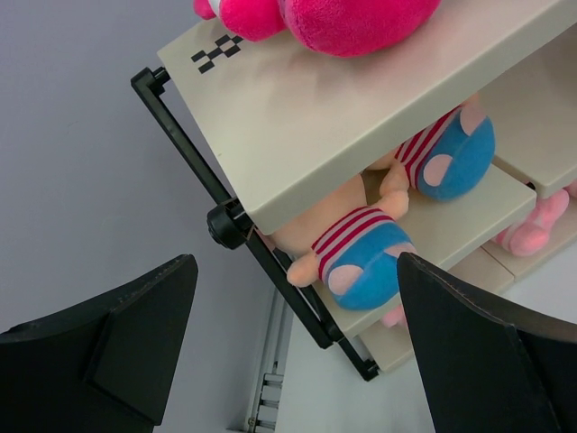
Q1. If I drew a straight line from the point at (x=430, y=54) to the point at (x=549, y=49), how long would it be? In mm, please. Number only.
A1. 346

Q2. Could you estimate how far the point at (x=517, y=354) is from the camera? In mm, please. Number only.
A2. 62

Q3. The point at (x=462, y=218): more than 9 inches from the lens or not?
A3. yes

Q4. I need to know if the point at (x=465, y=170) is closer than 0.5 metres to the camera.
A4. yes

